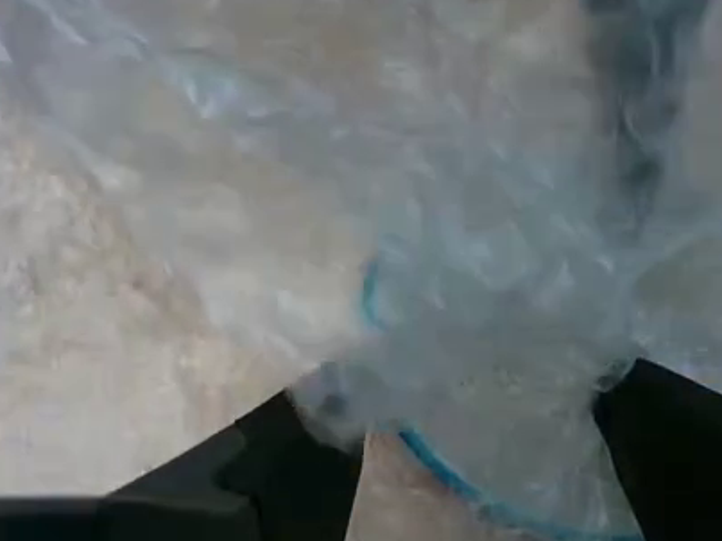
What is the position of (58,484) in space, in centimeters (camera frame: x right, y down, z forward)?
(-10.5, 7.5, 21.8)

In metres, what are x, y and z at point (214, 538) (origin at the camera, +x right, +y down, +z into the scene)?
(-0.012, 0.022, 0.049)

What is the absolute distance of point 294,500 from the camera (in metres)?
0.067

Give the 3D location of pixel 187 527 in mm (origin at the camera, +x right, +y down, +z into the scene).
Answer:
(-13, 19, 45)

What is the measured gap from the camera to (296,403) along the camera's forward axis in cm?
8.2

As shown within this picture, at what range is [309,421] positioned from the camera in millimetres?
76

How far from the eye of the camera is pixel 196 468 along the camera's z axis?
0.064m

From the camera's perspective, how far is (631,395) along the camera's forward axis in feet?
0.287

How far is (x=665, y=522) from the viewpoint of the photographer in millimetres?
78

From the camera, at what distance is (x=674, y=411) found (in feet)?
0.247

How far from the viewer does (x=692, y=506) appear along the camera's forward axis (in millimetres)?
71

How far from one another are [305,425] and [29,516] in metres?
0.040

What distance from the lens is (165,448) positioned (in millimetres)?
212
